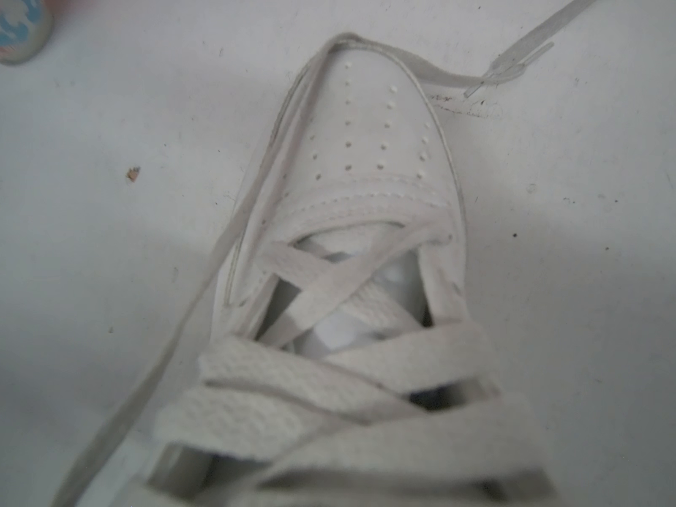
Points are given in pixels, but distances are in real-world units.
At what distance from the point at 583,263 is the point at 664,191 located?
0.046 m

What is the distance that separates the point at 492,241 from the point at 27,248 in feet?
0.886

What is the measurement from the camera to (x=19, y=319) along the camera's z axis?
163 millimetres

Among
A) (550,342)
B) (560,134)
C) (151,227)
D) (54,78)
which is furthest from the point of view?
(54,78)

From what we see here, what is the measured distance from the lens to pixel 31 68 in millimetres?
216

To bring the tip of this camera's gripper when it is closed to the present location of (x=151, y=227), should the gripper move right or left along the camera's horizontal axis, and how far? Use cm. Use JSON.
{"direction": "left", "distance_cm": 11.2}

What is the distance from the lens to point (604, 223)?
0.129 m

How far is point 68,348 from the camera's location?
15.4cm

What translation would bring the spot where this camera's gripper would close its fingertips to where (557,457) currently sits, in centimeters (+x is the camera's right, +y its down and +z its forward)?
(8.2, 2.1, 1.8)

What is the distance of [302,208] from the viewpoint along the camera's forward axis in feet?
0.297

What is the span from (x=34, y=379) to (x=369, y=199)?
20.6 cm

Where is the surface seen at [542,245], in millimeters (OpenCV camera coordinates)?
(93, -3, 130)

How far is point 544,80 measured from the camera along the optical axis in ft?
0.490

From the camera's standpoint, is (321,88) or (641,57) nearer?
(321,88)

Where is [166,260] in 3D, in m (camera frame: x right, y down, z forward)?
(-0.096, 0.004, 0.157)

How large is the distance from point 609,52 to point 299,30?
0.544ft

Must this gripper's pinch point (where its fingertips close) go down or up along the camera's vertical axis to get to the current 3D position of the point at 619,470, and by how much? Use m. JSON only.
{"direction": "down", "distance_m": 0.023}

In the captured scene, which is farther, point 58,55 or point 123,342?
point 58,55

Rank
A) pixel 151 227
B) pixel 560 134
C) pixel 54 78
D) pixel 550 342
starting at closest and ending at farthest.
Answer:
pixel 550 342 → pixel 560 134 → pixel 151 227 → pixel 54 78

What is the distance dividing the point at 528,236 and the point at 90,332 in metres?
0.232

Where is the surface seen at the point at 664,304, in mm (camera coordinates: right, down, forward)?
(134, 20, 118)

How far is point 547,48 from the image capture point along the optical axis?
153 mm

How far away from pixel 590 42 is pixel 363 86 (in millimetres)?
128

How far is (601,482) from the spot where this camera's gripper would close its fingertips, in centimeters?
10.1

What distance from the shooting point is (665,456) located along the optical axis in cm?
10.5

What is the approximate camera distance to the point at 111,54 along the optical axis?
205 mm

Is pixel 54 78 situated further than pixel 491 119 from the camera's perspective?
Yes
